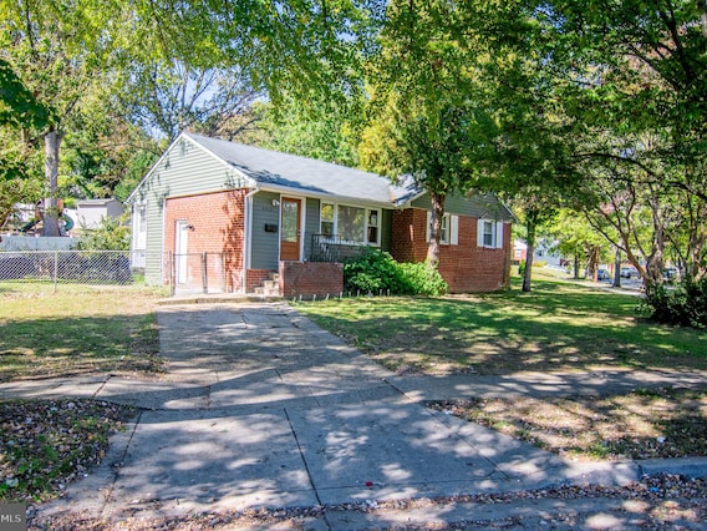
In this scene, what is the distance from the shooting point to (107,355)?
23.0ft

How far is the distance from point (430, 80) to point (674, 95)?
3.93 metres

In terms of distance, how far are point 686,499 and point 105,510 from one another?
397 centimetres

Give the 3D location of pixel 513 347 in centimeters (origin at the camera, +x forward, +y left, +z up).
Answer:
(874, -269, -137)

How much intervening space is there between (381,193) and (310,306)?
7494 mm

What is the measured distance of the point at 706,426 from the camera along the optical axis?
4.95m

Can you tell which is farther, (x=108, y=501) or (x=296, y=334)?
(x=296, y=334)

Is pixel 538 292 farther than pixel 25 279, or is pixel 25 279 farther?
pixel 538 292

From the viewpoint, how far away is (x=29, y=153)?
16968mm

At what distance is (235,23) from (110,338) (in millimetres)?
5433

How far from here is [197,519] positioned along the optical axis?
3135mm

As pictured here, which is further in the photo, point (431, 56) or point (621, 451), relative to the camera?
point (431, 56)

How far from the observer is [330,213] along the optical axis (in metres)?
17.0

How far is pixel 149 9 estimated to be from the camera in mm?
8938

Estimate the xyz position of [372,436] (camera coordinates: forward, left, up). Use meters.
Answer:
(4.51, -0.17, -1.50)

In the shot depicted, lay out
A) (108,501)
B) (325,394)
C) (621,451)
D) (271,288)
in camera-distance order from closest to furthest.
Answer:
1. (108,501)
2. (621,451)
3. (325,394)
4. (271,288)

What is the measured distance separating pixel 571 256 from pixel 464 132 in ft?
119

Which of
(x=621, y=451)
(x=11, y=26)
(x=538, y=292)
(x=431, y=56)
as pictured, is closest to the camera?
(x=621, y=451)

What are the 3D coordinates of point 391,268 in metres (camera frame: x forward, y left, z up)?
(16.82, -1.23, -0.10)

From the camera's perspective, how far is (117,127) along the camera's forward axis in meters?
29.8

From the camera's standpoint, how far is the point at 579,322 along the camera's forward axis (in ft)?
42.9

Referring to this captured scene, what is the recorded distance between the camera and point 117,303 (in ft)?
42.2

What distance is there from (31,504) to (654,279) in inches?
605
